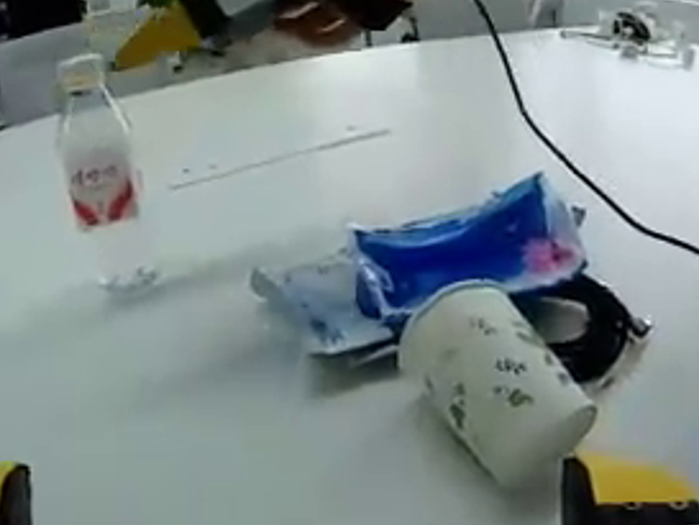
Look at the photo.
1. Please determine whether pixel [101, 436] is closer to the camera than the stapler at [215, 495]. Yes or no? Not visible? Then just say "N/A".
N/A
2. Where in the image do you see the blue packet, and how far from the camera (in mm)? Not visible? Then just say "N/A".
[464, 247], 325 mm
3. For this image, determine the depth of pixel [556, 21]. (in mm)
2367
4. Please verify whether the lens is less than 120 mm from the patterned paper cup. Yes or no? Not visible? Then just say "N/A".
No
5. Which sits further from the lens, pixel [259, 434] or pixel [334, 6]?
pixel [334, 6]
